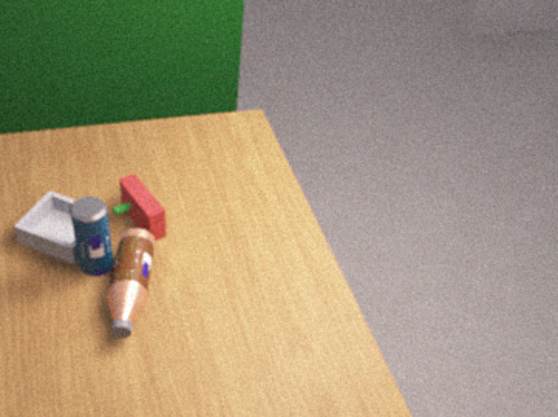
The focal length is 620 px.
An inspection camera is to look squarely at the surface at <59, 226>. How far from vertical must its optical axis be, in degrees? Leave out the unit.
0
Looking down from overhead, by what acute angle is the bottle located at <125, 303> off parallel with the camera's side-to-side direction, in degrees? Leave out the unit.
89
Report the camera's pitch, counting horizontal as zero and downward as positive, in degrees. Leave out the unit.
44
